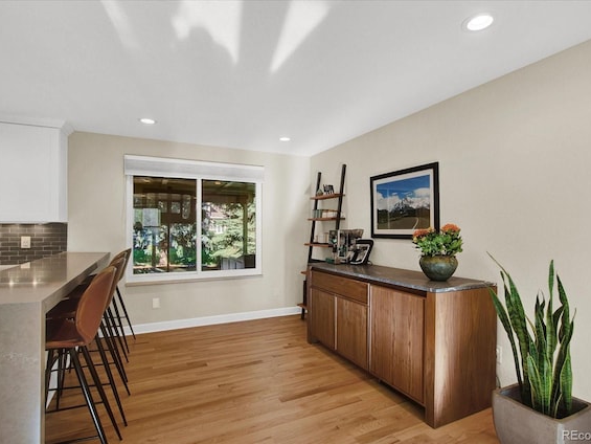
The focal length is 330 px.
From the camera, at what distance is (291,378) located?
2795mm

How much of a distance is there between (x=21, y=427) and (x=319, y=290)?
2.59m

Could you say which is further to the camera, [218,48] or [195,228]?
[195,228]

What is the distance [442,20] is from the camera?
1.76 metres

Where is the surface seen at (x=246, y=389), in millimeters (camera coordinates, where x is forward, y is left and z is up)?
(2612, 385, -1304)

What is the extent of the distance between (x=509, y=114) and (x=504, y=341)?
63.5 inches

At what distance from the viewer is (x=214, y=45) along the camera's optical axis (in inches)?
78.6

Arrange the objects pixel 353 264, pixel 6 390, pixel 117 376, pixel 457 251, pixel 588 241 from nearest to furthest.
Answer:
pixel 6 390, pixel 588 241, pixel 457 251, pixel 117 376, pixel 353 264

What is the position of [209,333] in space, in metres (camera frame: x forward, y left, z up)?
(3.94, 1.01, -1.31)

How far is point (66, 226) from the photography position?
3710 millimetres

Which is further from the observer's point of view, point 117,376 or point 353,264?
point 353,264

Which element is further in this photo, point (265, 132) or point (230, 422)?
point (265, 132)

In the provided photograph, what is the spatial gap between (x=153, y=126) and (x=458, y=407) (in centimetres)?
368

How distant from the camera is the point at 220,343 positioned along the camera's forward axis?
141 inches

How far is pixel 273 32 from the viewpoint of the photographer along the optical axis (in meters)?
1.87

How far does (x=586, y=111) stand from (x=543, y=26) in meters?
0.57

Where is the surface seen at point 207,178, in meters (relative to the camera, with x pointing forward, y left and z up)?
(4.37, 1.15, 0.57)

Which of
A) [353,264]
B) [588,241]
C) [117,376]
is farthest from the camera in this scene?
[353,264]

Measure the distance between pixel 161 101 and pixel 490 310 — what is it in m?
3.05

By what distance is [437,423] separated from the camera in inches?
83.8

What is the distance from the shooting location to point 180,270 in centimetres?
425

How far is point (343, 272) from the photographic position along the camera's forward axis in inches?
121

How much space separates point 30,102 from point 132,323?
248 cm
